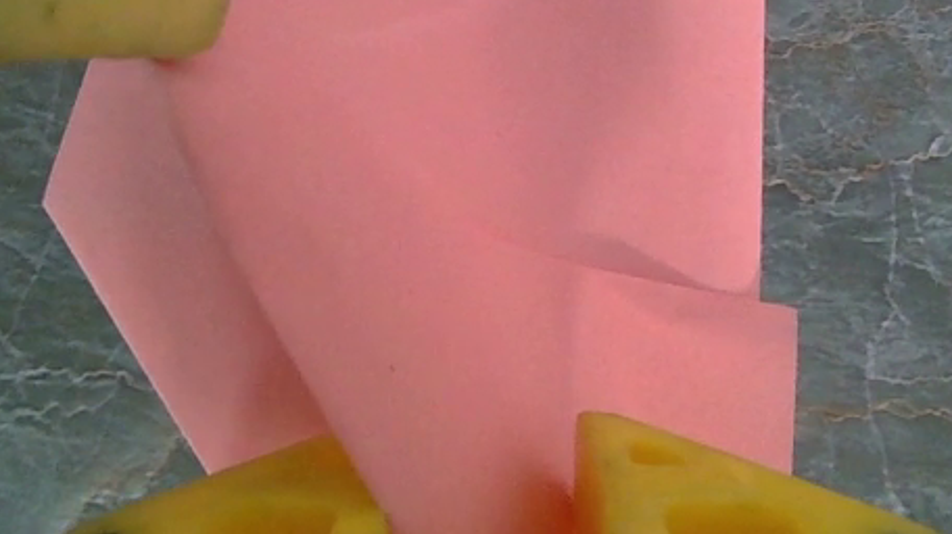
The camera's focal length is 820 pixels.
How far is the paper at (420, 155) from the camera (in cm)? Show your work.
True size ≈ 9.7 cm
Opposite edges: (85, 86), (758, 226)
Apparent size = sqrt((758 - 85)^2 + (226 - 86)^2) = 687 px
Distance from the camera = focal length * true size / apparent size = 820 * 9.7 / 687 = 11.6 cm
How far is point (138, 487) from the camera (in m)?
0.101
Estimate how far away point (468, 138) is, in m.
0.117
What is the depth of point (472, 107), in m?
0.118
